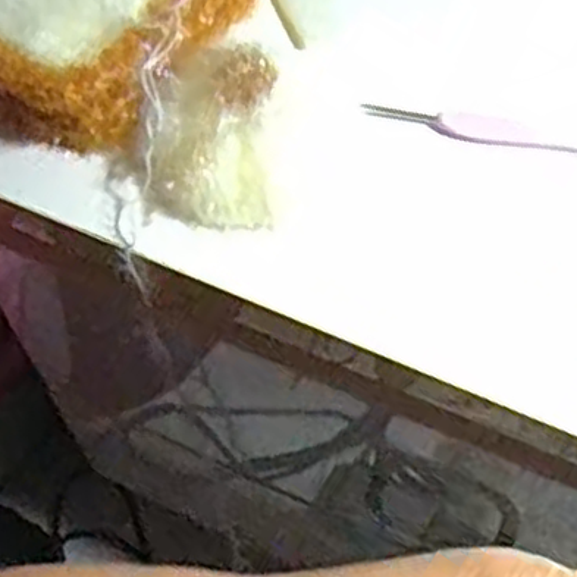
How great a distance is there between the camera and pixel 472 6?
422 mm

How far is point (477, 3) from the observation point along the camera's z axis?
42.2 cm

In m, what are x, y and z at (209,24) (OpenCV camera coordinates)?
(-0.033, -0.110, 0.392)

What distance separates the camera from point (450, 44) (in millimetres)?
416

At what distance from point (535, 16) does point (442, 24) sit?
0.136 feet

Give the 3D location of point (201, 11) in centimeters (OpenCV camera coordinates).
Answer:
(-3.5, -11.3, 38.4)

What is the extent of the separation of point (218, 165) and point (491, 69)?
0.140 m

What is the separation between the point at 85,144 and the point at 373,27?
0.136 meters

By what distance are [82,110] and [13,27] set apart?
49 mm

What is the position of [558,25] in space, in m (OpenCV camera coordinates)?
(0.119, -0.116, 0.419)

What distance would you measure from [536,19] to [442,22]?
4.2 centimetres

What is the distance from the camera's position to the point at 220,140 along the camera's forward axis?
13.48 inches

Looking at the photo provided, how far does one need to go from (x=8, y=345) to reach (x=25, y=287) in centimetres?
5.6

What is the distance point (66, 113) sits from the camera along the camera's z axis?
35.2 cm

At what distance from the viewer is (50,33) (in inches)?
14.26

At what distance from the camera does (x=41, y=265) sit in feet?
2.132

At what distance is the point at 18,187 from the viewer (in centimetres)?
37.0

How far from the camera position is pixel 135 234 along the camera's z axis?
36.1 cm
